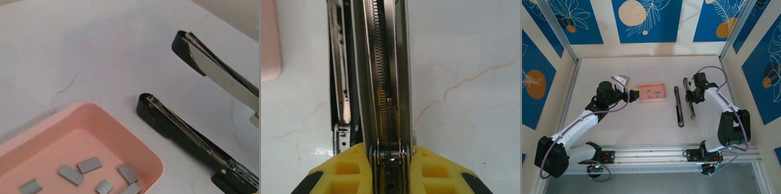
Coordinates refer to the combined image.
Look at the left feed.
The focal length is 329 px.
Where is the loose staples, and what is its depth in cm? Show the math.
Position in the image: (89, 164)
Edges: (79, 169), (99, 160)
Size in pixels = sqrt((99 - 79)^2 + (169 - 160)^2) = 22 px
True size ≈ 2.5 cm
Depth = focal length * true size / size in pixels = 329 * 2.5 / 22 = 37.4 cm
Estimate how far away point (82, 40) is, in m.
0.554
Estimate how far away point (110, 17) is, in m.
0.633
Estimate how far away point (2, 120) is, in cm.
39.8
